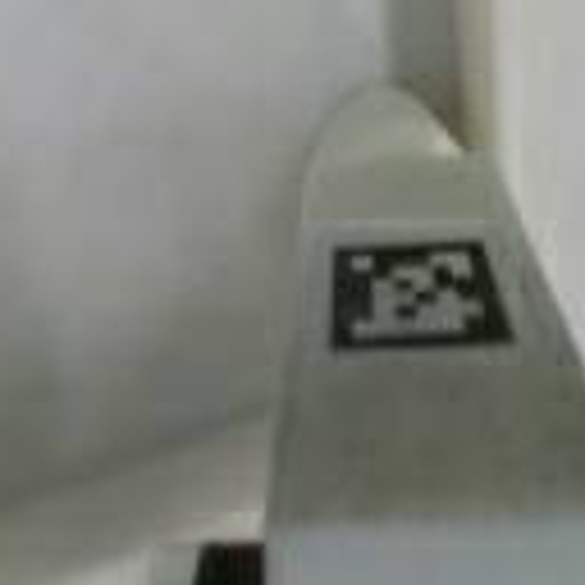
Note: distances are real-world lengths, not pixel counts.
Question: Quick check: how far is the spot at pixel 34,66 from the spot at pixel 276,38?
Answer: about 46 millimeters

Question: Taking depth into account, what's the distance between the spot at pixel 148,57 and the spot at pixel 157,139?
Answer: about 9 millimeters

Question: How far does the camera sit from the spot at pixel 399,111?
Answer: about 138 millimeters

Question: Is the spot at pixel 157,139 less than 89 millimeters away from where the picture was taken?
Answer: no

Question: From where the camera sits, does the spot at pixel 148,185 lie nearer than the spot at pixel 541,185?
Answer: no

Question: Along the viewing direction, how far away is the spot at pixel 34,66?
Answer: about 144 millimeters

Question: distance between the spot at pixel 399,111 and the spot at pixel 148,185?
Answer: about 51 millimeters

